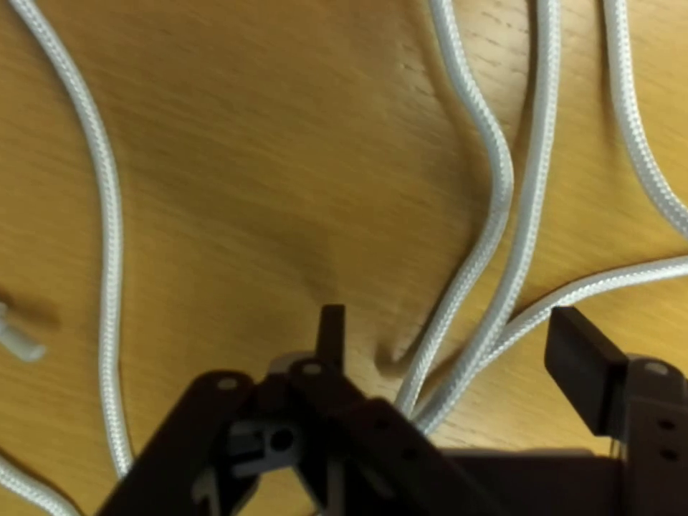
<question>Based on this photo, what's the distance between the spot at pixel (x=428, y=331) and the spot at pixel (x=653, y=457) in mm? No need to be exact. Leave out the unit.</question>
<answer>99</answer>
<question>Say the depth of the spot at pixel (x=469, y=218). (Unit: mm) No need to be exact. Leave out the unit.</question>
<answer>174</answer>
<question>The spot at pixel (x=230, y=446) or the spot at pixel (x=48, y=429): which one is farther away from the camera?</question>
<answer>spot at pixel (x=48, y=429)</answer>
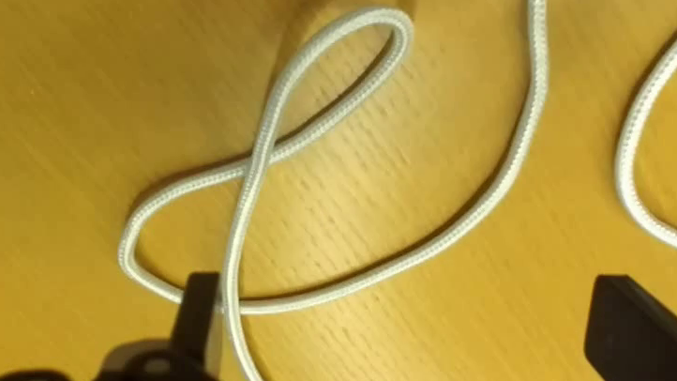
<question>Based on this photo, what's the distance between the spot at pixel (x=238, y=371) and the spot at pixel (x=26, y=151) in mm? No need to be exact. Leave out the unit.</question>
<answer>136</answer>
<question>Say the depth of the spot at pixel (x=238, y=371). (Unit: mm) No need to be exact. Leave out the unit.</question>
<answer>316</answer>
